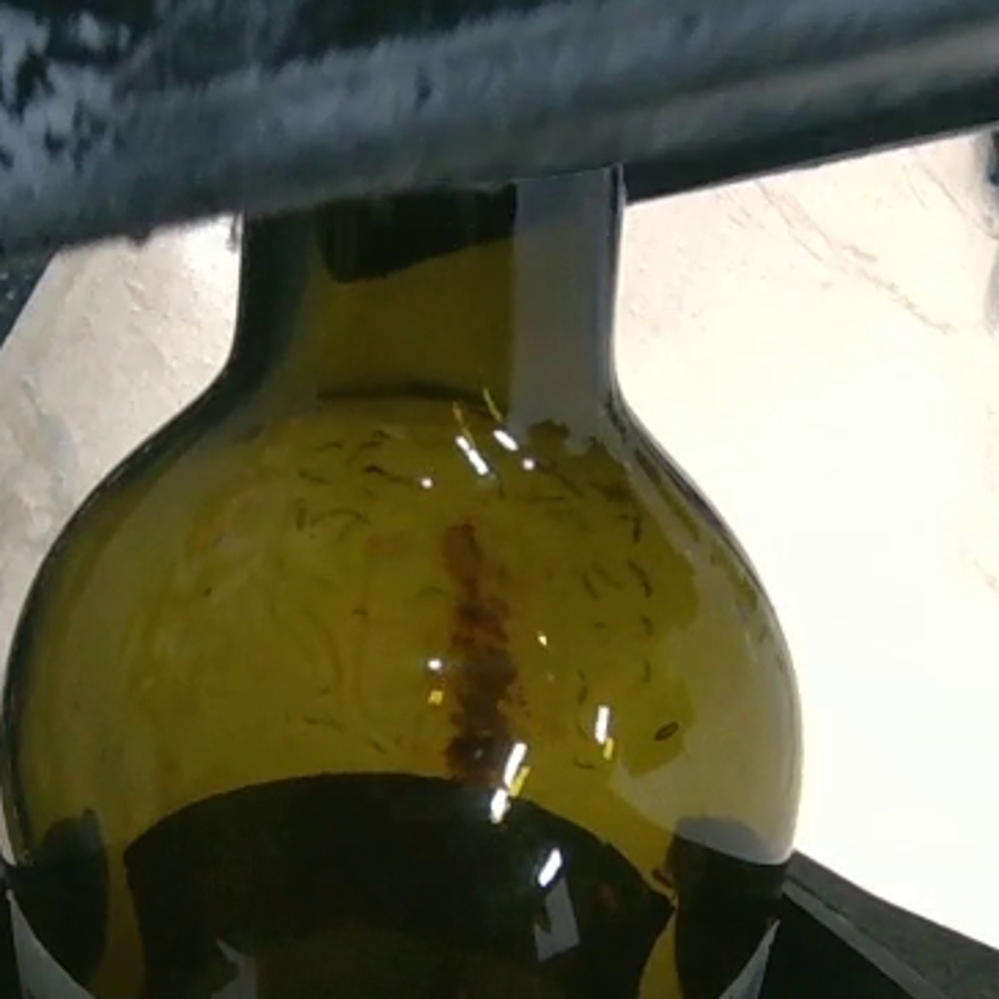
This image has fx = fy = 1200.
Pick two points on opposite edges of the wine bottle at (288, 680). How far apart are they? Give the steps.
Actual span: about 6.5 cm
Edges: (6, 680), (791, 680)
Span in pixels = 791 - 6 = 785 px
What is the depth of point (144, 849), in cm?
8.7
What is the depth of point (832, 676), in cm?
30.4
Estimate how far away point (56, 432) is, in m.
0.232
